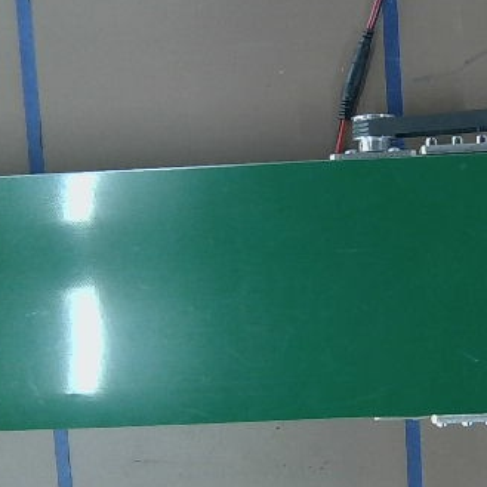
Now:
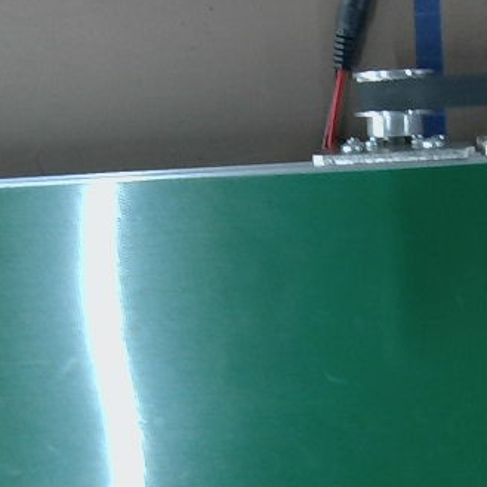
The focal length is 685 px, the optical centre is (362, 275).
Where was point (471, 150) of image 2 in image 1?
[414, 151]
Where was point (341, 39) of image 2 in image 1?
[344, 102]
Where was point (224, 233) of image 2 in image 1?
[280, 196]
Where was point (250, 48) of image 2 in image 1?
[291, 107]
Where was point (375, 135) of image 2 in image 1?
[363, 149]
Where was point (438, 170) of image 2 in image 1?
[395, 161]
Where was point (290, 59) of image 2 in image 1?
[314, 114]
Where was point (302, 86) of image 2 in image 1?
[321, 129]
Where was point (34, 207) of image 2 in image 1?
[175, 182]
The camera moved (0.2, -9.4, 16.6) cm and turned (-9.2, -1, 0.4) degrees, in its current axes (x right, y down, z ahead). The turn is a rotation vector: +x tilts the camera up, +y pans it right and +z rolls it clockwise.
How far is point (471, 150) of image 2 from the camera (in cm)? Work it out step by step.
Match in image 1: (414, 151)
Lens distortion: small
With the camera's turn undone = (414, 151) rotated by (9.2, 1, -0.4) degrees = (427, 32)
Disparity in y = 32 − 150 = -118 px
Pixels from centre = 32 − 275 = -243 px
Depth = (focal length × move down − pixels from centre × move ahead) / disparity = (685 × (-9.4) − (-243) × 16.6) / (-118) = (-6439 − (-4033.8)) / (-118) = -2405.2 / (-118) = 20.4 cm
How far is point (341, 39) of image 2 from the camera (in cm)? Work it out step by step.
Match in image 1: (344, 102)
Lens distortion: small
With the camera's turn undone = (344, 102) rotated by (9.2, 1, -0.4) degrees = (354, -21)
Disparity in y = -21 − 39 = -60 px
Pixels from centre = -21 − 275 = -296 px
Depth = (focal length × move down − pixels from centre × move ahead) / disparity = (685 × (-9.4) − (-296) × 16.6) / (-60) = (-6439 − (-4913.6)) / (-60) = -1525.4 / (-60) = 25.4 cm
